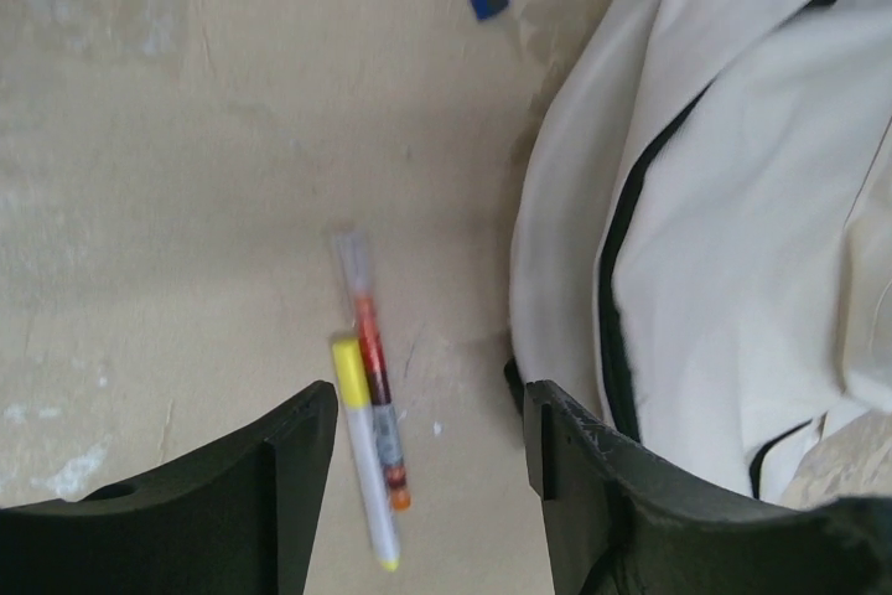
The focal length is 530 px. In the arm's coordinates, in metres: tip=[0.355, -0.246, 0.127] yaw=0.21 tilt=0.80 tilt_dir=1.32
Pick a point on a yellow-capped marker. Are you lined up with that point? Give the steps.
Yellow-capped marker: at (353, 384)
Spot straight below the gripper: (349, 326)
Offset right in the picture ≈ 0.000 m
Offset up in the picture ≈ -0.027 m
Picture right, in the arm's axes = (cos(yaw), sin(yaw)) = (cos(0.21), sin(0.21)) = (0.978, 0.208)
Picture up, in the arm's axes = (-sin(yaw), cos(yaw)) = (-0.208, 0.978)
Move = offset right × picture right + offset up × picture up = 0.000 × (0.978, 0.208) + (-0.027) × (-0.208, 0.978) = (0.006, -0.026) m
New position = tip + move = (0.355, -0.246) + (0.006, -0.026) = (0.361, -0.272) m
Length of the move = √(0.006² + (-0.026)²) = 0.027 m
Lined up (within 0.02 m)? 0.027 ≥ 0.02, so no
